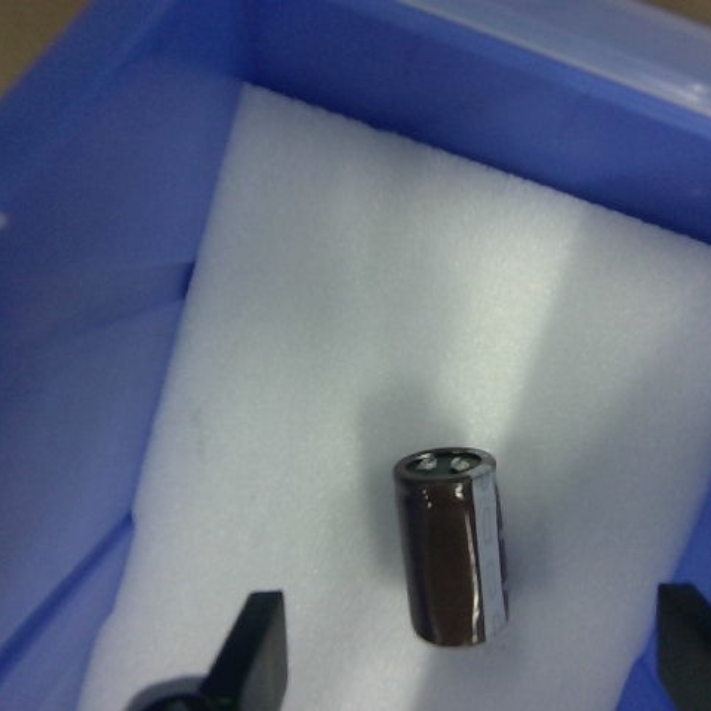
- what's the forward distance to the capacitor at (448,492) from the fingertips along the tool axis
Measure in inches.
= 1.7
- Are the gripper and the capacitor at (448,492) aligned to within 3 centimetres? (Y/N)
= Y
